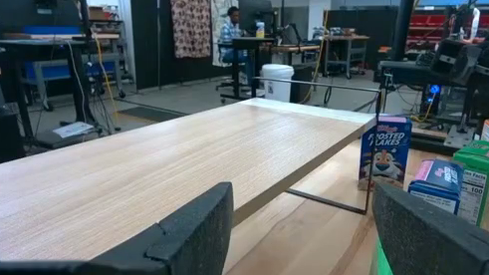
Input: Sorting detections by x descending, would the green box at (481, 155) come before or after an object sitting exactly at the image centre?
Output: before
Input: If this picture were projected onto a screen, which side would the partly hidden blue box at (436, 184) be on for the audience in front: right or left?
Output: right
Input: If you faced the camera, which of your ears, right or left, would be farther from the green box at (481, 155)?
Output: right
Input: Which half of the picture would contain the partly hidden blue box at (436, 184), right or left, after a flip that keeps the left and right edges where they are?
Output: right
